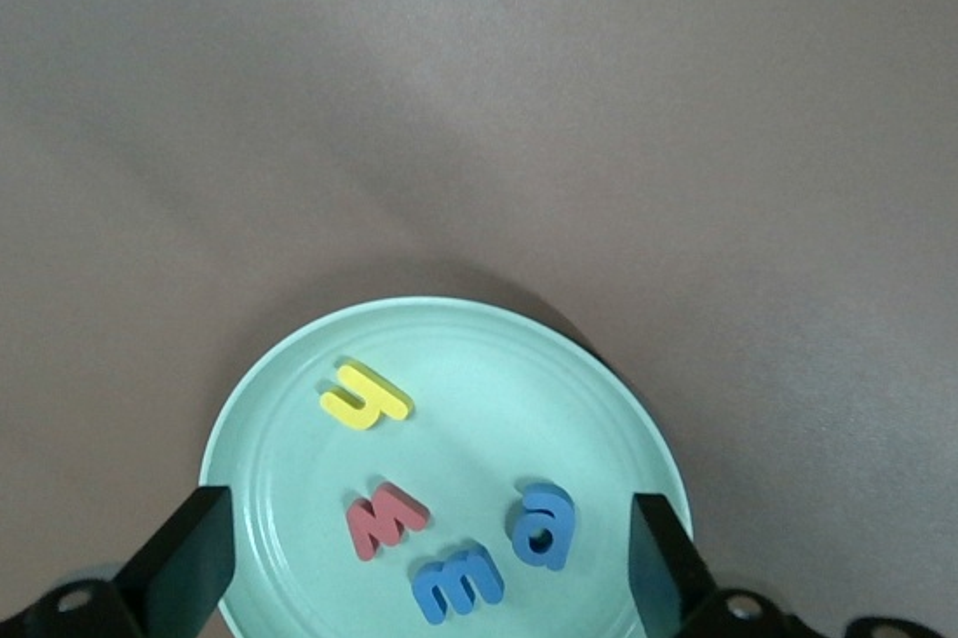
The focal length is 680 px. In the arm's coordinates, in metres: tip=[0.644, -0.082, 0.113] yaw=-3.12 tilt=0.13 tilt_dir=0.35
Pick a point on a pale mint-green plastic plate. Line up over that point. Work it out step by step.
Pale mint-green plastic plate: pixel (518, 407)
Going straight down, the gripper lands at: (486, 384)
Gap right in the image: about 0.013 m
Gap up in the image: about -0.009 m
Image right, in the arm's axes = (cos(yaw), sin(yaw)) = (cos(-3.12), sin(-3.12)) = (-1.000, -0.022)
Image up, in the arm's axes = (-sin(yaw), cos(yaw)) = (0.022, -1.000)
Move = gap right * image right + gap up * image up = 0.013 * (-1.000, -0.022) + (-0.009) * (0.022, -1.000) = (-0.013, 0.009) m
New position = tip + move = (0.644, -0.082) + (-0.013, 0.009) = (0.631, -0.073) m
Length of the move = sqrt((-0.013)^2 + 0.009^2) = 0.016 m
Lined up before the move (within 0.02 m)? 0.016 < 0.02, so yes
